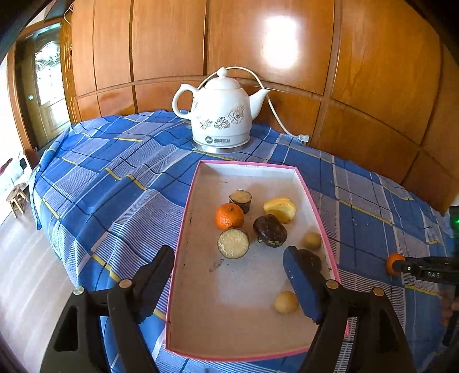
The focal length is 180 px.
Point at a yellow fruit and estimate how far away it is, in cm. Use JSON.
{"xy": [280, 209], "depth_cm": 25.3}
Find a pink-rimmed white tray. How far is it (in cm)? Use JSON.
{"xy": [184, 229], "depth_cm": 21.9}
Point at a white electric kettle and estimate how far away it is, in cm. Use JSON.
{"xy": [221, 115], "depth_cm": 34.7}
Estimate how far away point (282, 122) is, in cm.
49.5
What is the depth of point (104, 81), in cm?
61.2
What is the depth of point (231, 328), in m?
0.151
